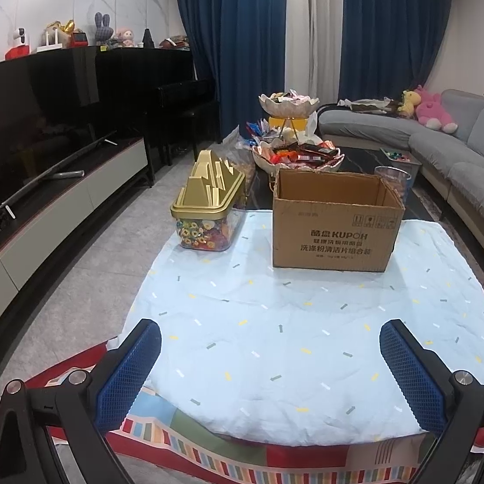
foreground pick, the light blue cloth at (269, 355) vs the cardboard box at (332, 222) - The light blue cloth.
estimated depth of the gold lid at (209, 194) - 0.518 m.
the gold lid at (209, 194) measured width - 0.104 m.
